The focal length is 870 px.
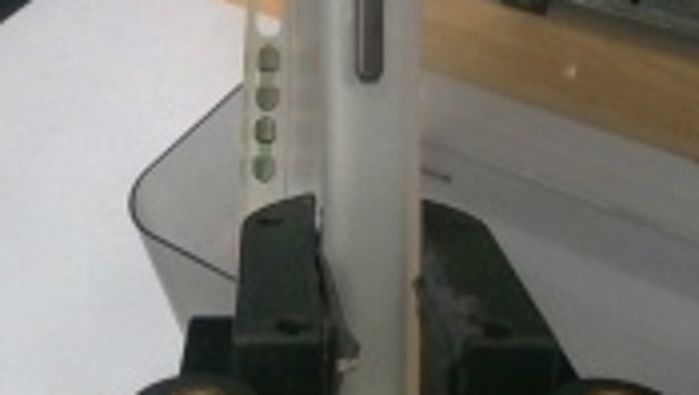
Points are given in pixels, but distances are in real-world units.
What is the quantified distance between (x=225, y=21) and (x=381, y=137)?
437 millimetres

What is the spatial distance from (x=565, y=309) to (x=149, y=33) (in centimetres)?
29.4

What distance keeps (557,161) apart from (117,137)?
221 millimetres

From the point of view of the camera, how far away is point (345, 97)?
90mm

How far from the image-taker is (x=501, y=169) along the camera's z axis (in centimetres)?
41.0

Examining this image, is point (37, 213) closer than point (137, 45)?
Yes

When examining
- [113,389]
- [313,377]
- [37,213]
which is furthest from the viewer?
[37,213]

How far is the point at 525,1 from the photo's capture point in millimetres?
344

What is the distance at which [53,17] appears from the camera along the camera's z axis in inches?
20.98

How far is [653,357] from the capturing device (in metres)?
0.337

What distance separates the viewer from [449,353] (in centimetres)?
7.9

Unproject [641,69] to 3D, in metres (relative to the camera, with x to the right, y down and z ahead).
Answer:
(0.109, -0.048, 0.341)

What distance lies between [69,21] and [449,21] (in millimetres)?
267

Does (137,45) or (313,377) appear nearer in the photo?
(313,377)

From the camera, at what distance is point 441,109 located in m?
0.442

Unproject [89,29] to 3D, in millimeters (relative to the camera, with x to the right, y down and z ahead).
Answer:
(-159, -102, 520)

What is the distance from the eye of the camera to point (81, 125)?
0.459 m

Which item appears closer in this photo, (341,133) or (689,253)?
(341,133)

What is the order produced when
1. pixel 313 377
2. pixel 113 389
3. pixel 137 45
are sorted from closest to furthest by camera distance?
pixel 313 377
pixel 113 389
pixel 137 45

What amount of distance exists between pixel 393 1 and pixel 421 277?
28 mm

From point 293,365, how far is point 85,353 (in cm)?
30.5

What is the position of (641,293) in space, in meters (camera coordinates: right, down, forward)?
(0.115, 0.039, 0.357)

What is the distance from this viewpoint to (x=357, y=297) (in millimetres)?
90
